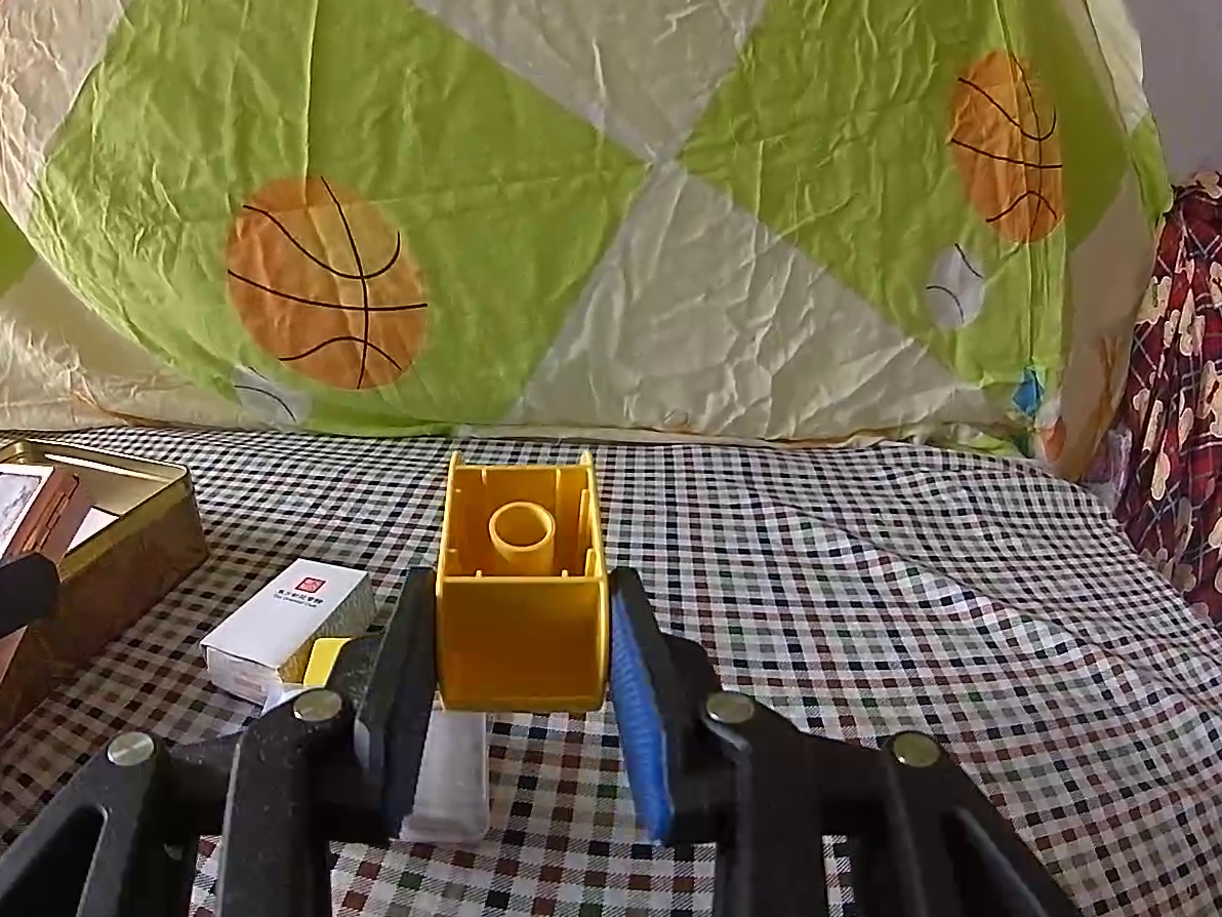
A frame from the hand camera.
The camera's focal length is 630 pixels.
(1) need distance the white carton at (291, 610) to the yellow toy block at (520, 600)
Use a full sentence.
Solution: The distance of the white carton at (291, 610) from the yellow toy block at (520, 600) is about 17.3 cm.
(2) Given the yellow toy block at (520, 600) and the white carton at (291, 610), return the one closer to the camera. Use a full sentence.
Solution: Out of the yellow toy block at (520, 600) and the white carton at (291, 610), closest to the camera is the yellow toy block.
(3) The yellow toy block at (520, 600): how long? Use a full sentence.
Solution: Lengthwise, the yellow toy block at (520, 600) comes in at around 5.1 cm.
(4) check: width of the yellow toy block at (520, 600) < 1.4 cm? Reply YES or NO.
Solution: NO
